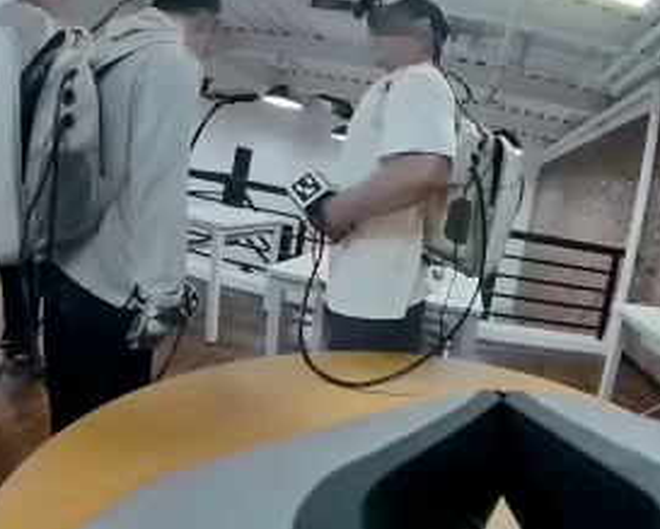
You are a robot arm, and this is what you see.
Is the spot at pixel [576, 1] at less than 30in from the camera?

no

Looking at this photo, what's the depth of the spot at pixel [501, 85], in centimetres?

The depth is 342.8cm.

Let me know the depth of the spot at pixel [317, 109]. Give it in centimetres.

Around 452.7cm.

